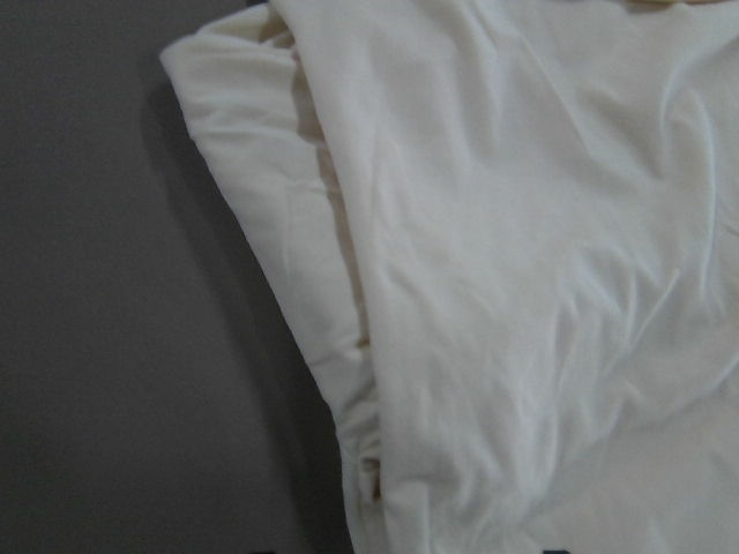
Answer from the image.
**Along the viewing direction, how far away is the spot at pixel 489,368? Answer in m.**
0.170 metres.

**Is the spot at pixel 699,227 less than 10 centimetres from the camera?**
No.

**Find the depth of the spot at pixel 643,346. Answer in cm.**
22.2 centimetres.

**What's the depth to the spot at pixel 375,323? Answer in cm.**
15.6 centimetres.

